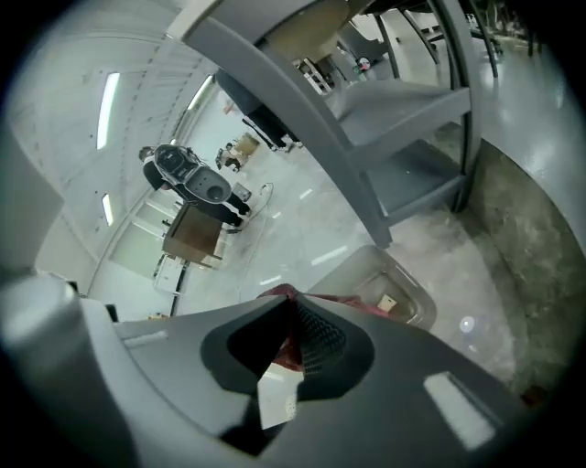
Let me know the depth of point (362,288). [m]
0.48 m.
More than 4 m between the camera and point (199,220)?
No.
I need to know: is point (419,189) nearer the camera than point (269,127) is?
Yes.
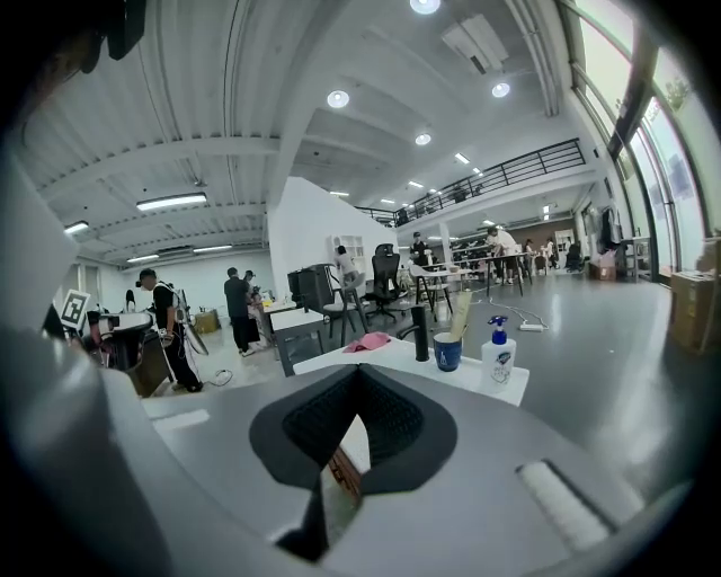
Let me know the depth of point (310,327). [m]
1.30 m.
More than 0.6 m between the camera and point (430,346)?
Yes.
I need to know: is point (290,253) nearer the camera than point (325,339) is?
No.
